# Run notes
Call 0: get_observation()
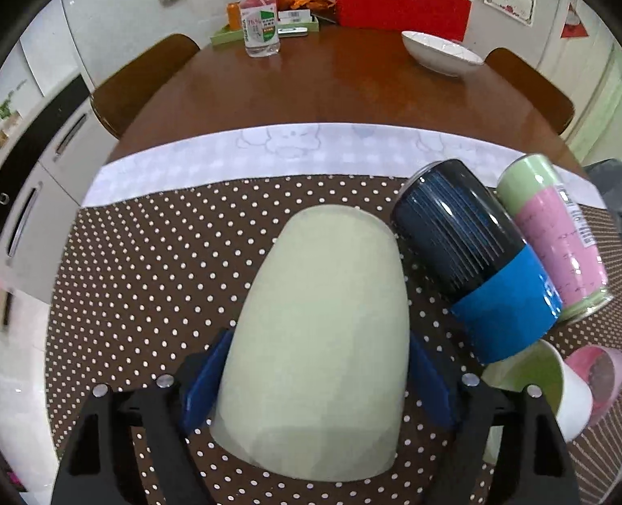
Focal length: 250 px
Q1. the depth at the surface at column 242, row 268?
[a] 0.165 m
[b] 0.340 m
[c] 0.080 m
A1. a

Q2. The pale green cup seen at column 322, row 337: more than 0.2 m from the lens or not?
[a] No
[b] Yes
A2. a

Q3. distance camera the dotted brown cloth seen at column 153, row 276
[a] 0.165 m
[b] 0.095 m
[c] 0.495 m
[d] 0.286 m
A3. a

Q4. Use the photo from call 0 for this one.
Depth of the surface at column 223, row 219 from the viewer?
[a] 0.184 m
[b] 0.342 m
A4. a

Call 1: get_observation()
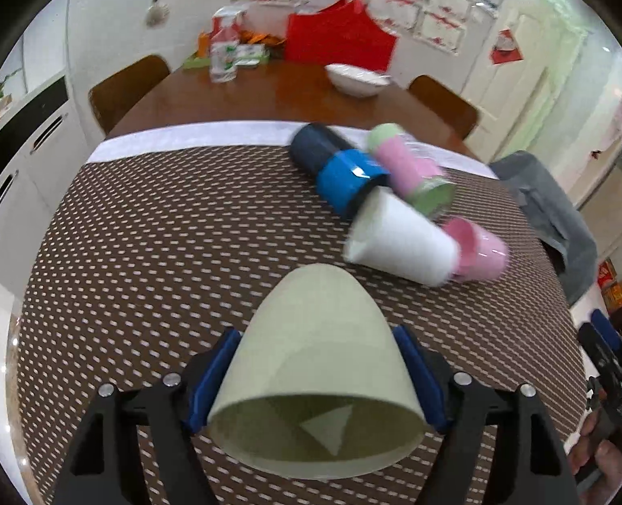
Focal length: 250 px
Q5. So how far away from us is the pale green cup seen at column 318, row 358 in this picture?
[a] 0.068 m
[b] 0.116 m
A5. a

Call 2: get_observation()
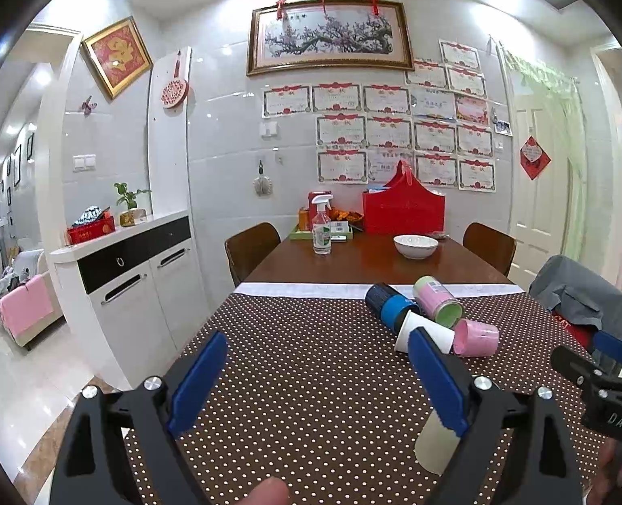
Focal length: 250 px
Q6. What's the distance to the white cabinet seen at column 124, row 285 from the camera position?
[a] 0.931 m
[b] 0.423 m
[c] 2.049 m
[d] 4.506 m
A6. a

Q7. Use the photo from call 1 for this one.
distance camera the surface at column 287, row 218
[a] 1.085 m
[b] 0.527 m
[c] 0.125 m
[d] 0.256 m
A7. d

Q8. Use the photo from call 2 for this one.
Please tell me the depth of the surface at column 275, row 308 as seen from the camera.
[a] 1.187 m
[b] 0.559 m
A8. b

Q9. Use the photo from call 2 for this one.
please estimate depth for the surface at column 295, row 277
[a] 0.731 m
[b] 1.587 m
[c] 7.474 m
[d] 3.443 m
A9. a

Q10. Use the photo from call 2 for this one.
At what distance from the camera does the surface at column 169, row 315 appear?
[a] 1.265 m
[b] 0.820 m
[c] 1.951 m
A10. a

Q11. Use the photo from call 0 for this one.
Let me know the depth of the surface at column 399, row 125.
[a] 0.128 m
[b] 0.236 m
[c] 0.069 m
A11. b

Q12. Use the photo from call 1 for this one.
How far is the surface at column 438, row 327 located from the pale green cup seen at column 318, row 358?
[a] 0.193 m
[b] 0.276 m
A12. a

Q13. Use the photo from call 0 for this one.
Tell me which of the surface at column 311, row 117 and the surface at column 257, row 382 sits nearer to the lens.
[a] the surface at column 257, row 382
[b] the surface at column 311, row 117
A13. a

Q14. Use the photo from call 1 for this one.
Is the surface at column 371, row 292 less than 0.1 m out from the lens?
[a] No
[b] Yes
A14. a

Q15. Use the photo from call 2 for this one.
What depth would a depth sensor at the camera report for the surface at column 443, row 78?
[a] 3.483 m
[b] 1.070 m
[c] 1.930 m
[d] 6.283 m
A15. b

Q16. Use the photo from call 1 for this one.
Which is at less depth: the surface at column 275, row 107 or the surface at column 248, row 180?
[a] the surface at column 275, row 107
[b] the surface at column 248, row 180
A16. b

